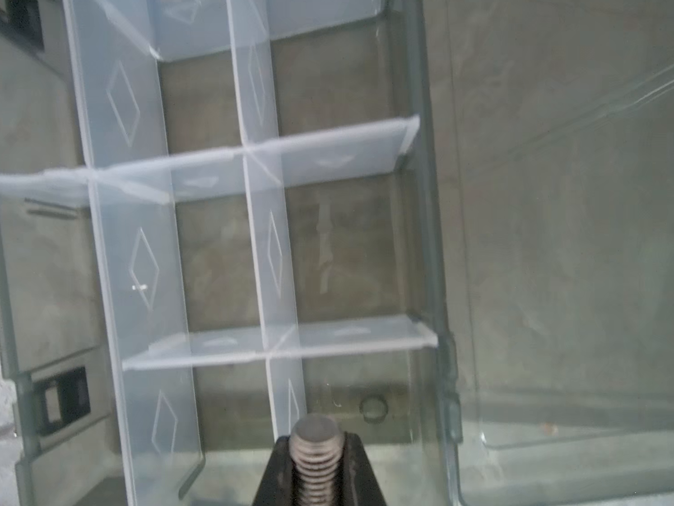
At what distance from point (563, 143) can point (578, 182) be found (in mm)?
20

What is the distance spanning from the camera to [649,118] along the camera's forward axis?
16.3 cm

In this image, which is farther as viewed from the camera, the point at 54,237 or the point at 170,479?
the point at 54,237

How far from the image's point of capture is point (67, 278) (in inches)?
6.60

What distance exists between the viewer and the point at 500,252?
164 mm

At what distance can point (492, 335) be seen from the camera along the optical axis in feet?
0.537

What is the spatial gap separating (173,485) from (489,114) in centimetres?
24.0

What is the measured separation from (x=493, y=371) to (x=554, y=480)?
0.064 meters

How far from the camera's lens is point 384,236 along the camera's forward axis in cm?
16.8

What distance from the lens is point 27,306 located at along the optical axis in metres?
0.143

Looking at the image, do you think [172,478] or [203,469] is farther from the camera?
[203,469]

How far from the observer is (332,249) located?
169 mm

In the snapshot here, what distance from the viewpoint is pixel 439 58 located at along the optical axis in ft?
0.552

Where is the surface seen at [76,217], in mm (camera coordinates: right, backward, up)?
(-158, -177, 20)

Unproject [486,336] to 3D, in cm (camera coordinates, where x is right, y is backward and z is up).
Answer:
(7.9, -16.4, -4.3)

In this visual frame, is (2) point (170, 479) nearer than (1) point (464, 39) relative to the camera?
Yes

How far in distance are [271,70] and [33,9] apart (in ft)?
0.440

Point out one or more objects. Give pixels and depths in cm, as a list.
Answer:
- lid (604, 223): 16.2 cm
- pale dividers (258, 223): 12.6 cm
